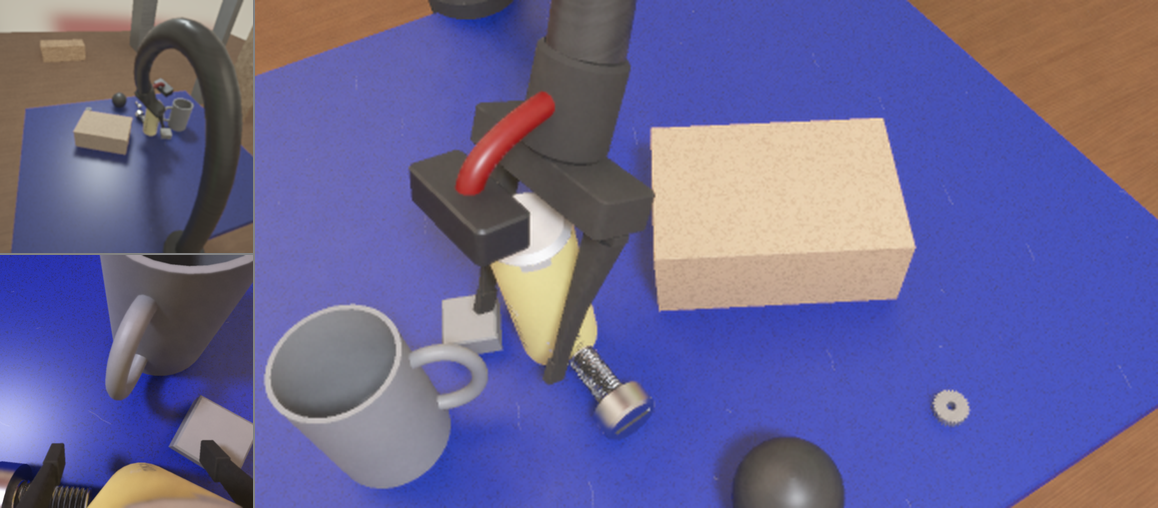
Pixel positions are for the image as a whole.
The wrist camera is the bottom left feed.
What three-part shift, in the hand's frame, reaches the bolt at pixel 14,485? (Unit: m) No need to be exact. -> Left 0.07 m / down 0.02 m / forward 0.01 m.
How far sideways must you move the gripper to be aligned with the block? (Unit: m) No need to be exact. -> Right 0.05 m.
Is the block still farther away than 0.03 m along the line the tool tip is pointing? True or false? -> False.
